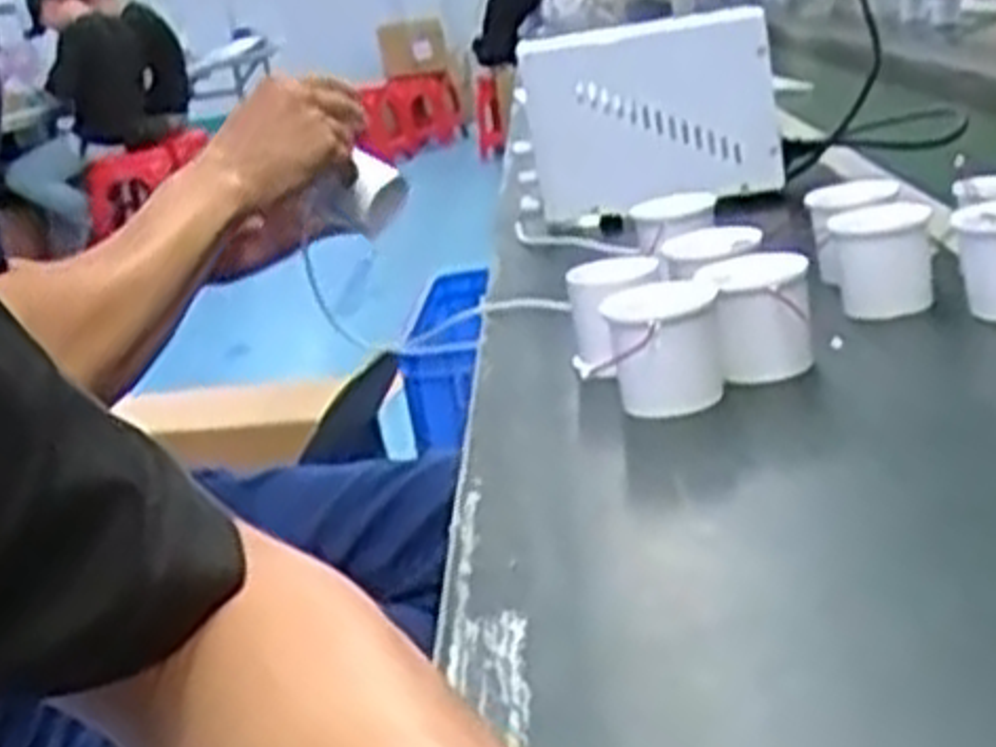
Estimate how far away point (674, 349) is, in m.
0.655
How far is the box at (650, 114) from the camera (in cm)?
111.1
